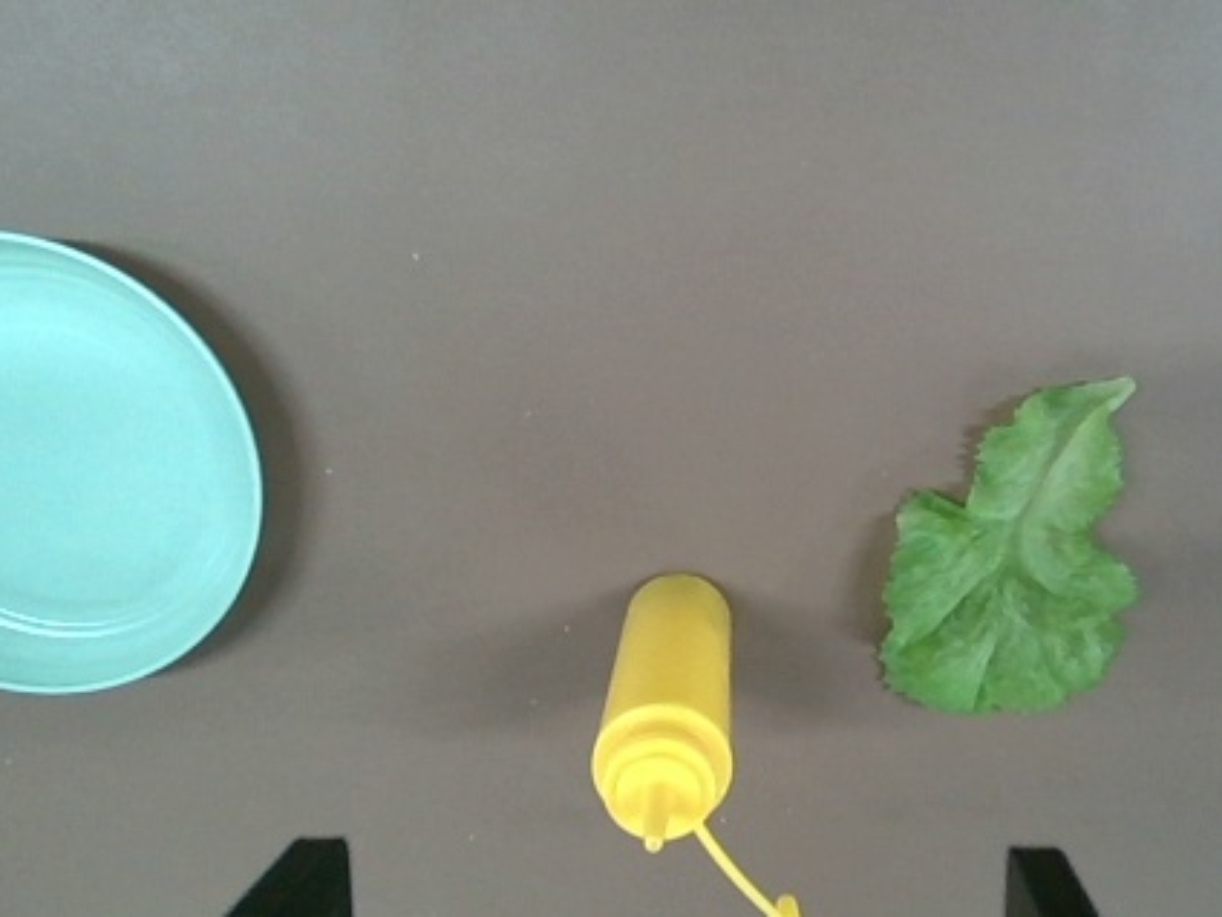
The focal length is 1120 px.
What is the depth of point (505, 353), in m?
0.475
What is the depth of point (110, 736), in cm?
51.8
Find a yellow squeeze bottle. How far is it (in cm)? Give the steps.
Pixel: (661, 765)
Edges: (598, 786), (730, 755)
Size in the image = sqrt((730 - 598)^2 + (786 - 755)^2) = 136 px
Real size: about 4.5 cm
Depth = focal length * real size / size in the image = 1120 * 4.5 / 136 = 37.1 cm
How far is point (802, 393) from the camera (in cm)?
48.4
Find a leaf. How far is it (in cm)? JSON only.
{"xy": [1001, 592], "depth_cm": 50.0}
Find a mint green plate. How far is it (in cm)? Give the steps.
Pixel: (47, 474)
Edges: (47, 243), (47, 690)
Size in the image = 690 - 243 = 447 px
Real size: about 19.4 cm
Depth = focal length * real size / size in the image = 1120 * 19.4 / 447 = 48.6 cm
